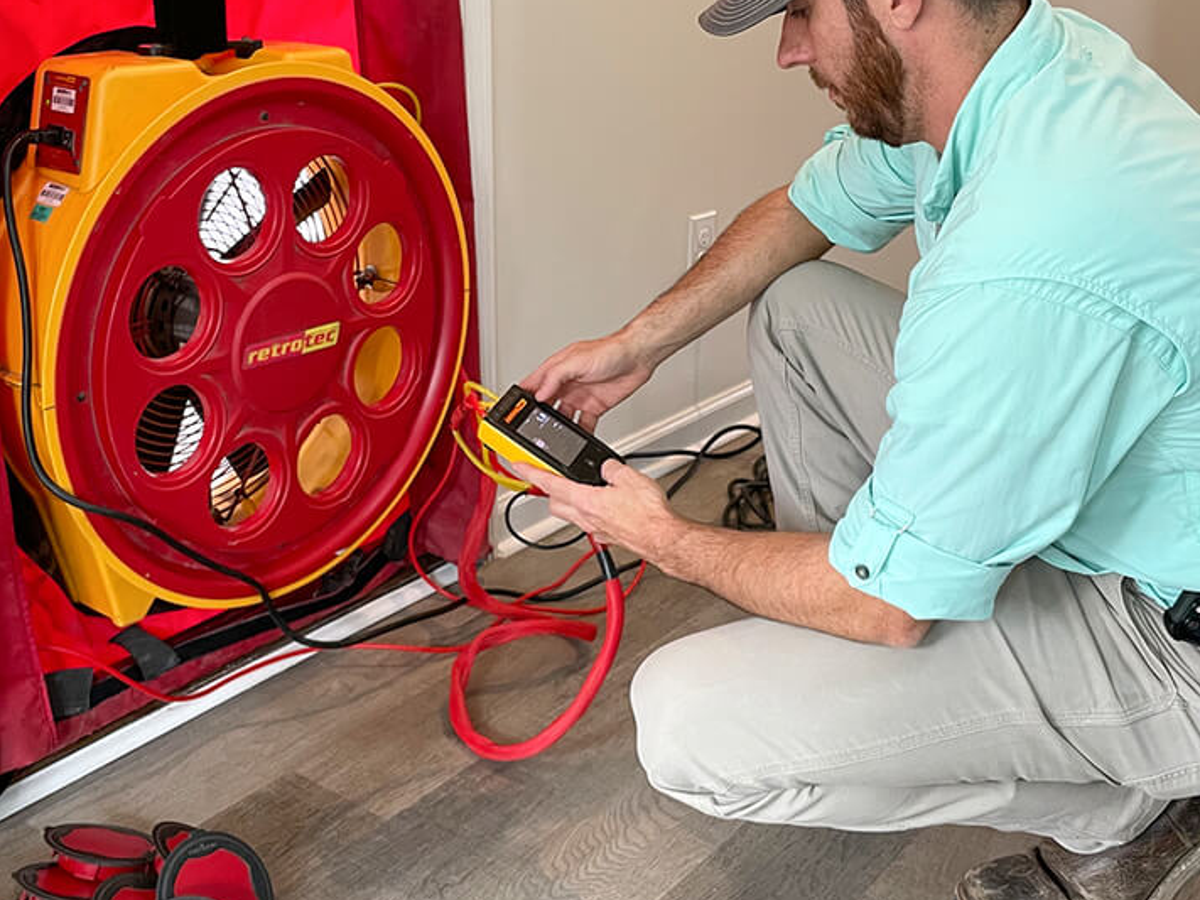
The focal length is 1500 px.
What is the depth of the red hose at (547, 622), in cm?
198.9
